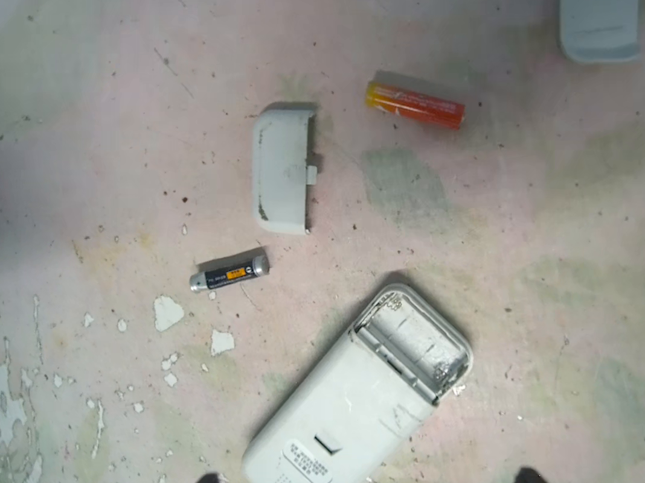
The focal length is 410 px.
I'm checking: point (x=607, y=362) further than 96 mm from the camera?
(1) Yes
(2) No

(1)

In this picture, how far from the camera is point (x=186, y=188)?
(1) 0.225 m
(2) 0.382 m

(1)

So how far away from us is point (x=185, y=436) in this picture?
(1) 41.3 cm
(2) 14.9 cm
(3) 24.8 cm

(3)

